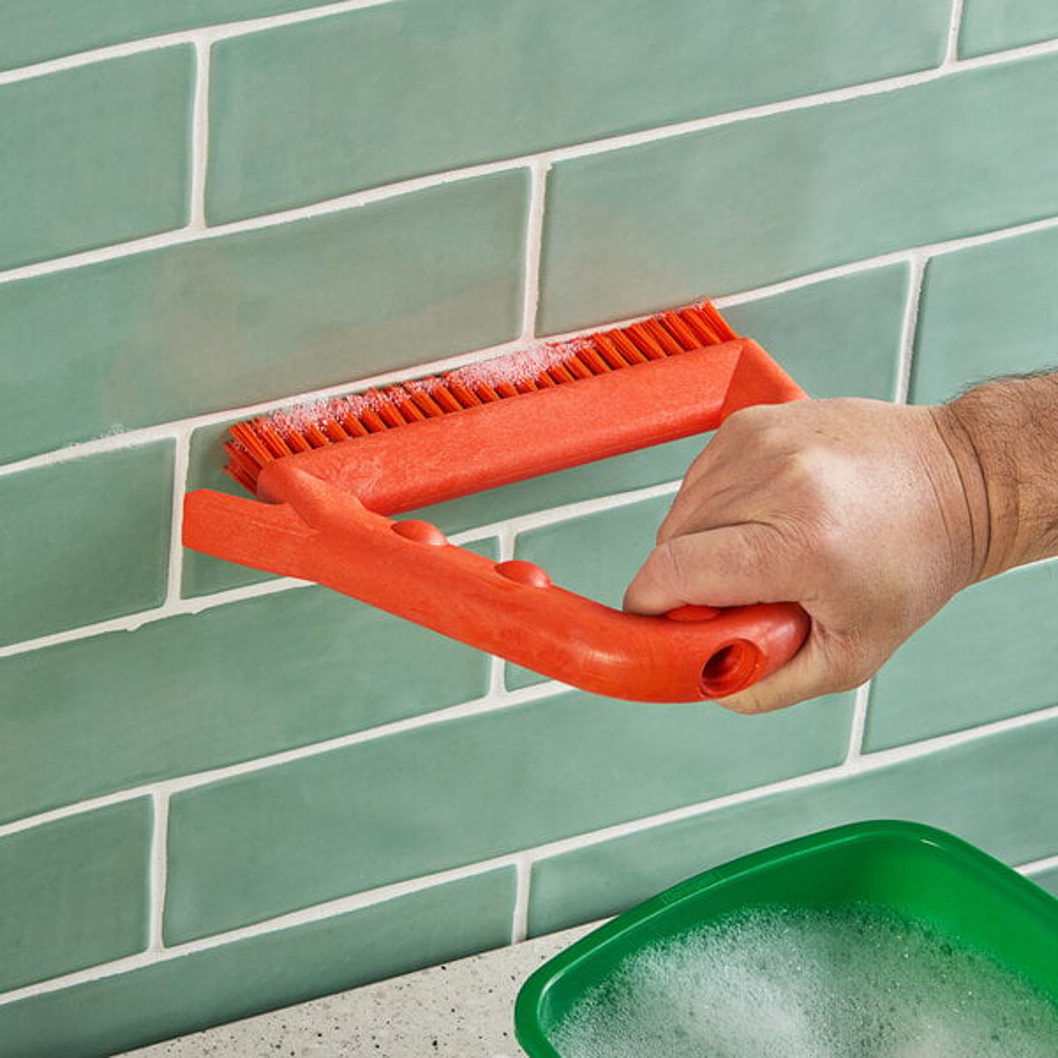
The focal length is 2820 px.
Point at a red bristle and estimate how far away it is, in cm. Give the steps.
Location: (468, 387)
Edges: (228, 450), (722, 320)
Size in the image = √((722 − 228)² + (450 − 320)²) = 511 px
True size ≈ 18.8 cm
Distance from the camera = focal length × true size / size in the image = 2820 × 18.8 / 511 = 103.7 cm
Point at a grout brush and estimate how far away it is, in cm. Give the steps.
Location: (491, 450)
Edges: (194, 492), (808, 619)
Size in the image = √((808 − 194)² + (619 − 492)²) = 627 px
True size ≈ 22.1 cm
Distance from the camera = focal length × true size / size in the image = 2820 × 22.1 / 627 = 99.4 cm
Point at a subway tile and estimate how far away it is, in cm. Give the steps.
Location: (782, 323)
Edges: (184, 572), (903, 312)
Size in the image = √((903 − 184)² + (572 − 312)²) = 765 px
True size ≈ 29.8 cm
Distance from the camera = focal length × true size / size in the image = 2820 × 29.8 / 765 = 109.9 cm
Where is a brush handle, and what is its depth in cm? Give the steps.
Location: (492, 595)
Edges: (186, 510), (767, 674)
Size in the image = √((767 − 186)² + (674 − 510)²) = 604 px
True size ≈ 19.5 cm
Distance from the camera = focal length × true size / size in the image = 2820 × 19.5 / 604 = 91.0 cm
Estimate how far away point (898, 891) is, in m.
1.12
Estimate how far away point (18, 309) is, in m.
0.96
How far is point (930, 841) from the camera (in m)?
1.11
